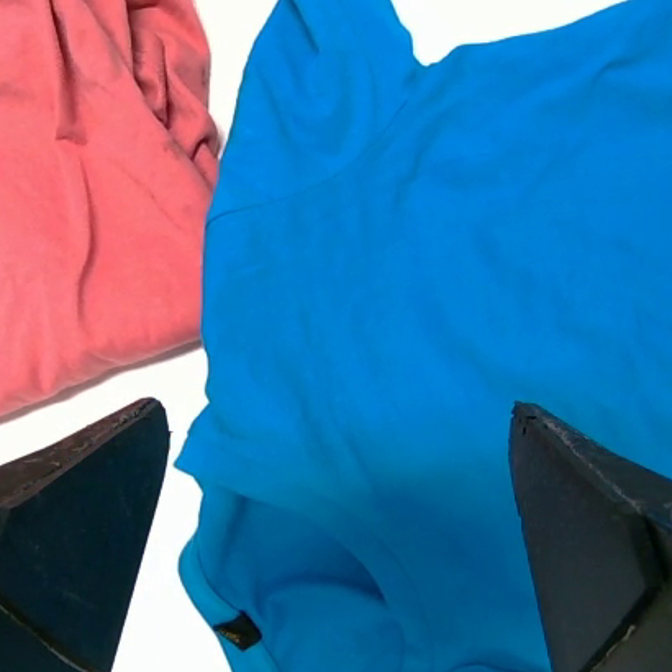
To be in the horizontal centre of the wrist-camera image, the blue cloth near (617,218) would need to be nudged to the left.
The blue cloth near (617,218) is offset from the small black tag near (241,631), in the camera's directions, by 7 inches to the right, 7 inches up and 0 inches forward.
